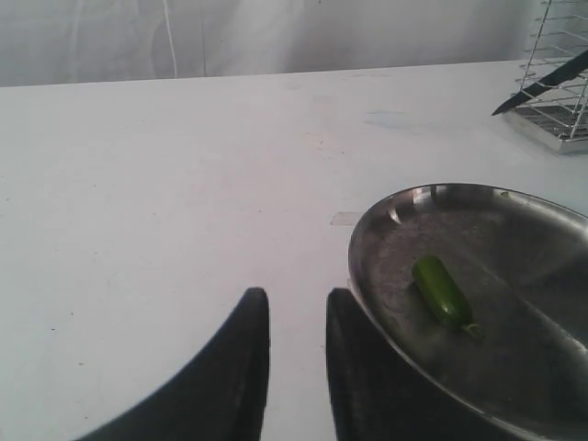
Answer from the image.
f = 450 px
How long do you think the green chilli is (m)?
0.062 metres
Edge to edge, how wide is the green chilli (m)?
0.026 metres
Please estimate how far the green chilli at (441,292) lies from the white table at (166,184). Use m.
0.276 metres
Need to know the nearer one: the green chilli or the white table.
The green chilli
